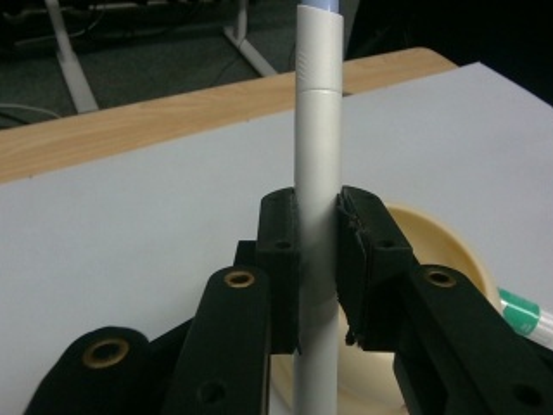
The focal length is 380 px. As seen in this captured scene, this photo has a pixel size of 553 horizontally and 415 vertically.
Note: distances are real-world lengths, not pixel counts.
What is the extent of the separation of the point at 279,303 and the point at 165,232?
0.221 meters

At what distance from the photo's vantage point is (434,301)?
0.065 metres

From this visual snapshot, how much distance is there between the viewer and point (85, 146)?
1.181 feet

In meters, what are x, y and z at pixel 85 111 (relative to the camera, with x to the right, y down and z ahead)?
(-0.659, -0.331, 1.301)

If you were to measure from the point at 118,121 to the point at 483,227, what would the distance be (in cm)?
36.9

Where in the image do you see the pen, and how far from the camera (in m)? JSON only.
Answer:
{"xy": [318, 130], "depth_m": 0.093}

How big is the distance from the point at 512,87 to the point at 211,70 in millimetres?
1348

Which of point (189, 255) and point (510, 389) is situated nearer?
point (510, 389)

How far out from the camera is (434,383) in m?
0.065

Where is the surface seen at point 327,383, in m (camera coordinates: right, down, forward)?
(0.014, 0.048, 0.103)

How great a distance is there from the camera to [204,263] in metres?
0.269

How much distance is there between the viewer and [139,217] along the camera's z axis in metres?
0.288

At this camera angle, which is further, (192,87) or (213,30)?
(213,30)

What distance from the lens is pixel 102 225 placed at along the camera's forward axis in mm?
279

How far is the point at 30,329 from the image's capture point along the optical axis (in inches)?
8.79

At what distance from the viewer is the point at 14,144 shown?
350 millimetres

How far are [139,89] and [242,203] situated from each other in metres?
1.358

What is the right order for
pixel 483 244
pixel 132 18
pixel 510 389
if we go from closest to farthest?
pixel 510 389 → pixel 483 244 → pixel 132 18
